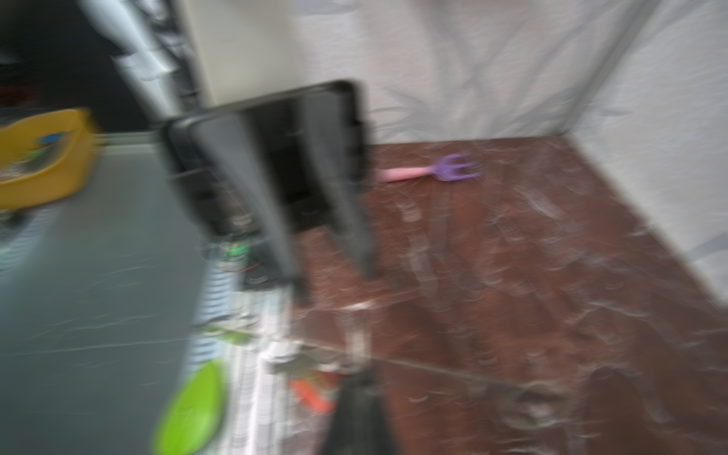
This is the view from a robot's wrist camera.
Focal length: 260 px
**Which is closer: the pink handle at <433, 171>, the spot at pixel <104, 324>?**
the spot at pixel <104, 324>

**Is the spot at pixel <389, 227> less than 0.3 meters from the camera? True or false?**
false

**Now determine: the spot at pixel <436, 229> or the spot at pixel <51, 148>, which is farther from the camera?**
the spot at pixel <51, 148>

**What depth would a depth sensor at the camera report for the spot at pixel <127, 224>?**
approximately 0.493 meters

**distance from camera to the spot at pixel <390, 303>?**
approximately 0.412 meters

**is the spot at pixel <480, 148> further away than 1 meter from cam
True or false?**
false

